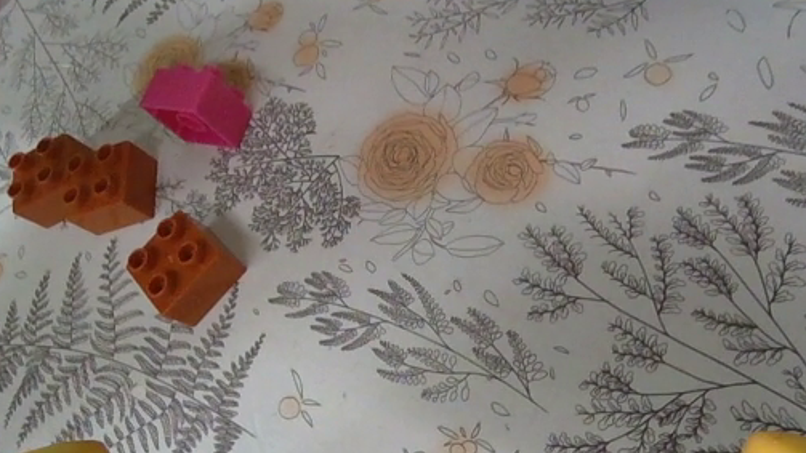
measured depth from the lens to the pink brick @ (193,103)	252 millimetres
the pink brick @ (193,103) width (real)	42 millimetres
